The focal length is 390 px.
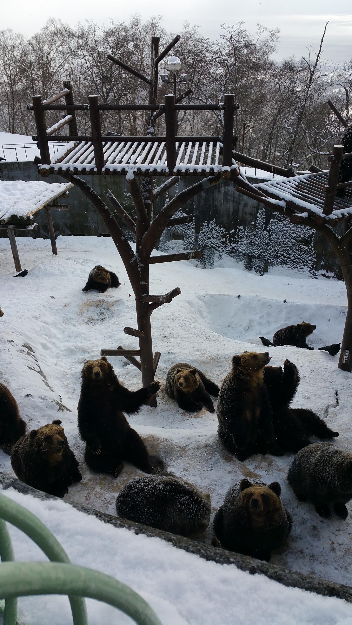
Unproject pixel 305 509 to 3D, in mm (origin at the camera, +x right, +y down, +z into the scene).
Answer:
(1284, 1960, 3916)

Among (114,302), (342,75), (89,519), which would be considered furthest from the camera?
(342,75)

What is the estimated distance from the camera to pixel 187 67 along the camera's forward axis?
22.5 meters

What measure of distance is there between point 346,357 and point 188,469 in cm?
352

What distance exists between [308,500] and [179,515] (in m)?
1.41

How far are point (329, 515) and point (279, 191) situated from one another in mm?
3702

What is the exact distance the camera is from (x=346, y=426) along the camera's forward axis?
17.1 ft

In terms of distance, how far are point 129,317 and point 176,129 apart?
5308mm

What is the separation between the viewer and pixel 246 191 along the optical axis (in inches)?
201

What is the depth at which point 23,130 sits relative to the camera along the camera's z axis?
3477 cm

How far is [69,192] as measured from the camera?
1710cm

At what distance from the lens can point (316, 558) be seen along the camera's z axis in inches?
137

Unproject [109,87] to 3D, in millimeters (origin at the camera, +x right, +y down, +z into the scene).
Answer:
(-3901, -13209, 23084)

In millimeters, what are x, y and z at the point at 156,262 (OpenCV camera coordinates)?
(-277, -689, 5454)

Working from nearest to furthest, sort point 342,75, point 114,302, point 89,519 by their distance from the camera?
point 89,519 → point 114,302 → point 342,75

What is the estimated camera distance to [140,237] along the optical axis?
564 centimetres

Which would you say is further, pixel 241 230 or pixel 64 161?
pixel 241 230

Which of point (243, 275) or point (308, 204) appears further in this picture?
point (243, 275)

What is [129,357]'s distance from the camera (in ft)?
20.1

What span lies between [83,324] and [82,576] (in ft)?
28.6

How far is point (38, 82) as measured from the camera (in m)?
27.5

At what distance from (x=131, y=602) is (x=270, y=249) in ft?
46.7

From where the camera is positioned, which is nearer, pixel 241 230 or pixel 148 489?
pixel 148 489
